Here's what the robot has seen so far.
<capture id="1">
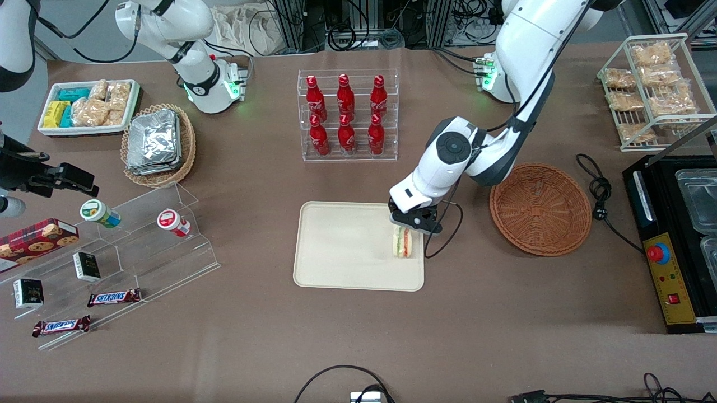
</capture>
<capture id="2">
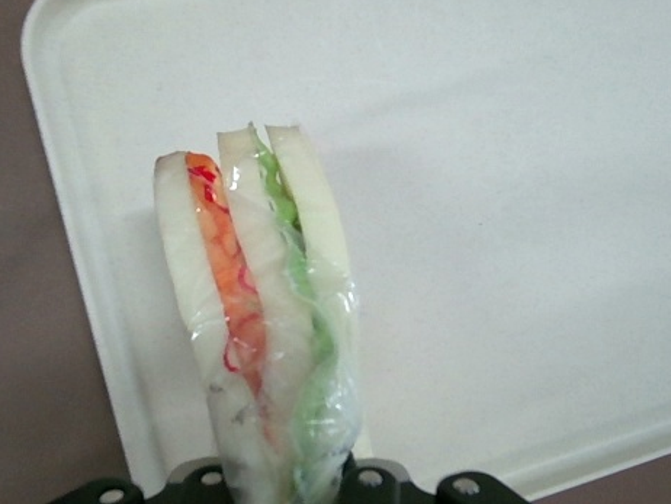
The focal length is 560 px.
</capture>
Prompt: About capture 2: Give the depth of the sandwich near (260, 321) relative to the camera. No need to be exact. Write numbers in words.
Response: Five inches.

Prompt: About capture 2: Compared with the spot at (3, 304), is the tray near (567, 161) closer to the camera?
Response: Nope.

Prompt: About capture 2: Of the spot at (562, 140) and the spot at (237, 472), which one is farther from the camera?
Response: The spot at (562, 140).

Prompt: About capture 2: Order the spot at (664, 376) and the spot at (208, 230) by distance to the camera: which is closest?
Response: The spot at (208, 230).

